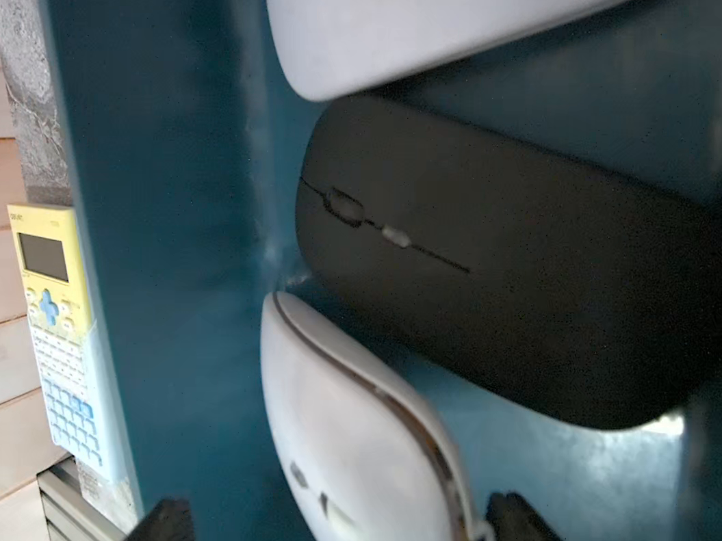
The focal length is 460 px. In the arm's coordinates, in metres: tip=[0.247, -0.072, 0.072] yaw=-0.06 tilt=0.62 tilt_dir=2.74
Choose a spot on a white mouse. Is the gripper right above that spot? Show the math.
White mouse: pixel (361, 470)
Going straight down, the gripper lands at: (365, 478)
Offset right in the picture ≈ -0.001 m
Offset up in the picture ≈ 0.001 m
Picture right, in the arm's axes = (cos(yaw), sin(yaw)) = (cos(-0.06), sin(-0.06)) = (0.998, -0.060)
Picture up, in the arm's axes = (-sin(yaw), cos(yaw)) = (0.060, 0.998)
Move = offset right × picture right + offset up × picture up = -0.001 × (0.998, -0.060) + 0.001 × (0.060, 0.998) = (-0.001, 0.001) m
New position = tip + move = (0.247, -0.072) + (-0.001, 0.001) = (0.246, -0.071) m
Distance to move = √((-0.001)² + 0.001²) = 0.001 m
Lined up (within 0.02 m)? 0.001 < 0.02, so yes
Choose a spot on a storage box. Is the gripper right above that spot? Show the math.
Storage box: pixel (156, 116)
Going straight down, the gripper lands at: (365, 478)
Offset right in the picture ≈ -0.086 m
Offset up in the picture ≈ 0.073 m
Picture right, in the arm's axes = (cos(yaw), sin(yaw)) = (cos(-0.06), sin(-0.06)) = (0.998, -0.060)
Picture up, in the arm's axes = (-sin(yaw), cos(yaw)) = (0.060, 0.998)
Move = offset right × picture right + offset up × picture up = -0.086 × (0.998, -0.060) + 0.073 × (0.060, 0.998) = (-0.081, 0.078) m
New position = tip + move = (0.247, -0.072) + (-0.081, 0.078) = (0.166, 0.006) m
Distance to move = √((-0.081)² + 0.078²) = 0.112 m
Lined up (within 0.02 m)? 0.112 ≥ 0.02, so no
